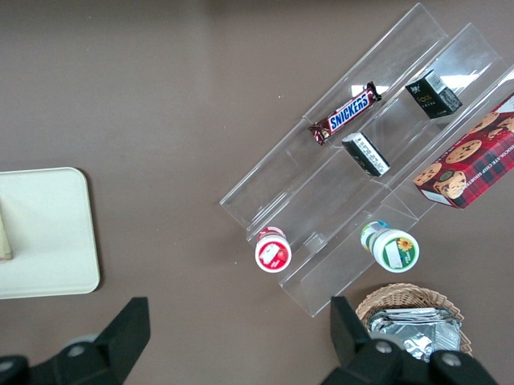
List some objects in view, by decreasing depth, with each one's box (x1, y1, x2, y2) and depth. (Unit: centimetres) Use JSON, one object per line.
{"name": "wicker basket", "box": [356, 283, 472, 355], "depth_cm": 62.5}
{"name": "clear plastic tray", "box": [221, 6, 506, 316], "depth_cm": 62.4}
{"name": "chocolate bar", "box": [309, 82, 381, 145], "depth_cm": 53.0}
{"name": "chocolate bar", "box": [342, 132, 390, 176], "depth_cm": 45.7}
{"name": "small black box", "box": [406, 70, 463, 119], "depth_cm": 45.6}
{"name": "white green lidded container", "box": [361, 221, 419, 273], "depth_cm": 38.0}

